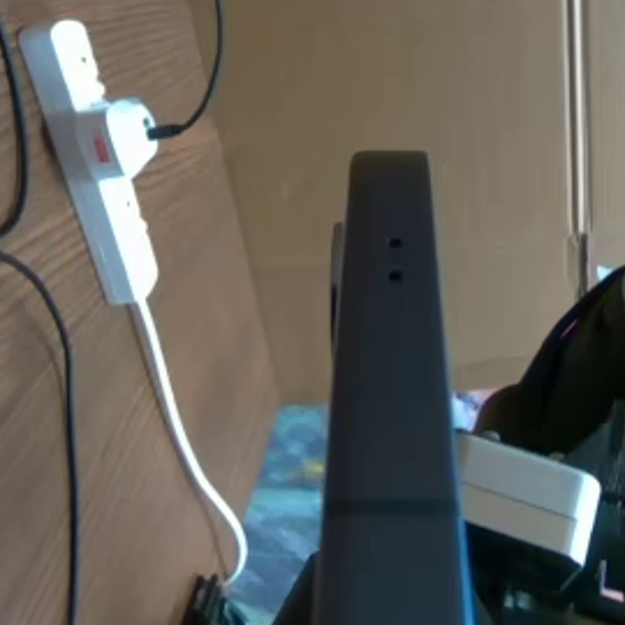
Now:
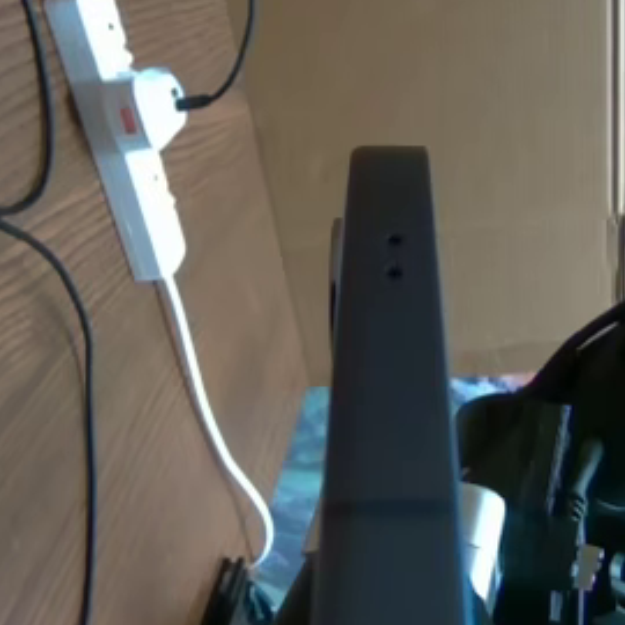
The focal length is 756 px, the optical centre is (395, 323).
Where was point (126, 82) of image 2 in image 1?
[99, 112]
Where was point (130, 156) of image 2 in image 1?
[103, 183]
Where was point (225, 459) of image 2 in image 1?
[198, 479]
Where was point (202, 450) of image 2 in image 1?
[175, 469]
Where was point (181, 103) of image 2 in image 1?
[153, 132]
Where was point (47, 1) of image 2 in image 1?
[21, 35]
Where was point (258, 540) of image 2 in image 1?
[231, 558]
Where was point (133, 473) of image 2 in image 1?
[107, 492]
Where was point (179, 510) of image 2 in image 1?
[153, 528]
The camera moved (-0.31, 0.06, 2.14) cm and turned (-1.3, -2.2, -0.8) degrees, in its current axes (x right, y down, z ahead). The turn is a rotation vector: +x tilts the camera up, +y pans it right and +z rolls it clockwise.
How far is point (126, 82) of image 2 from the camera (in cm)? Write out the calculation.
Match in image 1: (99, 112)
Lens distortion: small
With the camera's turn undone = (99, 112) rotated by (1.3, 2.2, 0.8) degrees = (133, 93)
Shift in y = 93 − 82 = 11 px
Pixels from centre = 93 − 323 = -230 px
Depth = (focal length × move down − pixels from centre × move ahead) ÷ shift = (756 × 0.06 − (-230) × 2.14) ÷ 11 = (45.36 − (-492.2)) ÷ 11 = 537.56 ÷ 11 = 48.9 cm
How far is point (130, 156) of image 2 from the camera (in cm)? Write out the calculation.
Match in image 1: (103, 183)
Lens distortion: small
With the camera's turn undone = (103, 183) rotated by (1.3, 2.2, 0.8) degrees = (137, 163)
Shift in x = 137 − 130 = 7 px, too small to triangulate
Depth by eye ≈ 52.8 cm
